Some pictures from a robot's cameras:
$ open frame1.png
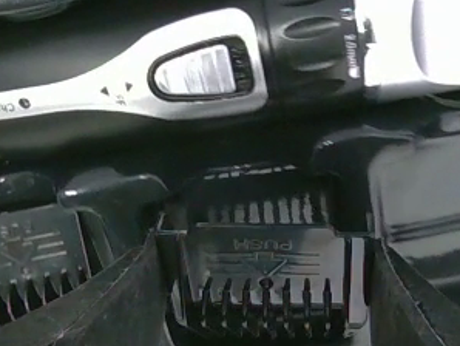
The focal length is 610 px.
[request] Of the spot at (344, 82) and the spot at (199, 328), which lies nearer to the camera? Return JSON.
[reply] {"result": "spot at (344, 82)"}
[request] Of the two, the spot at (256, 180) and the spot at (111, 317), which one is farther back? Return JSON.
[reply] {"result": "spot at (256, 180)"}
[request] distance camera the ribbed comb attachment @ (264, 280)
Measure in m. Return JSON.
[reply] {"result_m": 0.146}
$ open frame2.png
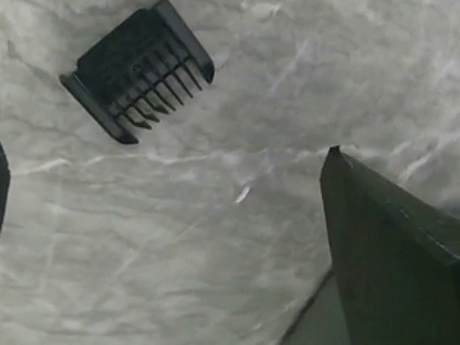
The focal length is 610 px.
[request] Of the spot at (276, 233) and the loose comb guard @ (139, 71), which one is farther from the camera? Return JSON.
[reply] {"result": "spot at (276, 233)"}
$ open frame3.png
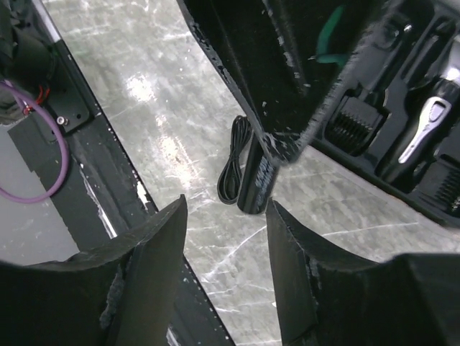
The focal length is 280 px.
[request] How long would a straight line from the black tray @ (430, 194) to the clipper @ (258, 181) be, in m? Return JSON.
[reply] {"result_m": 0.251}
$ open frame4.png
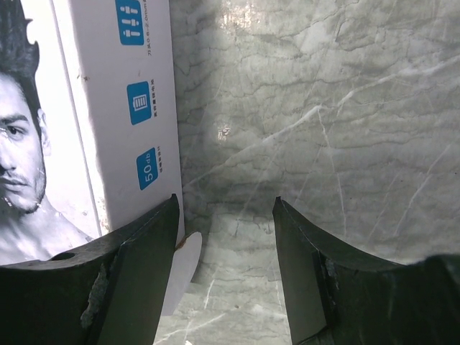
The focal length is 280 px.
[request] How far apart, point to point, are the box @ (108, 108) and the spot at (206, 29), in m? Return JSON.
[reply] {"result_m": 0.061}
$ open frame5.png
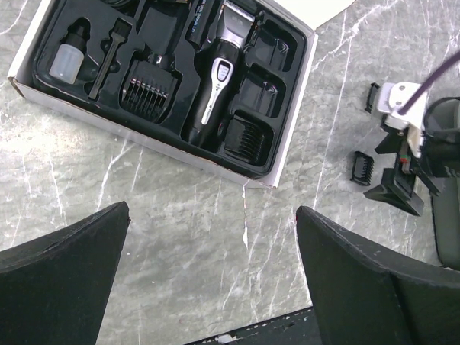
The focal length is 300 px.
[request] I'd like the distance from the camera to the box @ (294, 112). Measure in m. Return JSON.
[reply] {"result_m": 0.359}
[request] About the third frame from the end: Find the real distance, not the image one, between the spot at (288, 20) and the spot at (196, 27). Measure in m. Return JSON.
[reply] {"result_m": 0.030}
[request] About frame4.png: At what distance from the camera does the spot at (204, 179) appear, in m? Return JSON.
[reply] {"result_m": 0.160}
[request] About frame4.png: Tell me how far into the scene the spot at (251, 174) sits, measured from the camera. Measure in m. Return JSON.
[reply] {"result_m": 0.150}
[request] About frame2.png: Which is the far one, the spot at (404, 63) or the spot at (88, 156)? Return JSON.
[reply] {"result": "spot at (404, 63)"}
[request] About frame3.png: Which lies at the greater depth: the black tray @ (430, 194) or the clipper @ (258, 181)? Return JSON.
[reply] {"result": "black tray"}
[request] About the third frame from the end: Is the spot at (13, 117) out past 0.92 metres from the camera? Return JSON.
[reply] {"result": false}
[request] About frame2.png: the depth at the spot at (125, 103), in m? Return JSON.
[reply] {"result_m": 0.225}
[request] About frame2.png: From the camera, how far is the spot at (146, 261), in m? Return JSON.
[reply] {"result_m": 0.274}
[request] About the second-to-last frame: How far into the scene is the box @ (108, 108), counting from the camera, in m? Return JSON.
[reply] {"result_m": 0.097}
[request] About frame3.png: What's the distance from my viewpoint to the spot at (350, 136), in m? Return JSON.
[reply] {"result_m": 0.303}
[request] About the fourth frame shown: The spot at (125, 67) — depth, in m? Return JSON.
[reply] {"result_m": 0.102}
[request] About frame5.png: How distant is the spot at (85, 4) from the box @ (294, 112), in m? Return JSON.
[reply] {"result_m": 0.242}
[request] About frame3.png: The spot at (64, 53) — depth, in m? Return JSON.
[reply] {"result_m": 0.380}
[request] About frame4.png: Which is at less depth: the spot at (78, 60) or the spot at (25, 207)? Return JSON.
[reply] {"result": "spot at (78, 60)"}
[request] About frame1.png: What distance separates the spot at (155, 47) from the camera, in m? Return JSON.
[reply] {"result_m": 0.137}
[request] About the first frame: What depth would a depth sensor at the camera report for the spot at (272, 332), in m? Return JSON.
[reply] {"result_m": 0.158}
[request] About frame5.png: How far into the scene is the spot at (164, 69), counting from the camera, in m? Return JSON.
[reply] {"result_m": 0.305}
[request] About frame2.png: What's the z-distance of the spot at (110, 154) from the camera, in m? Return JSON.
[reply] {"result_m": 0.242}
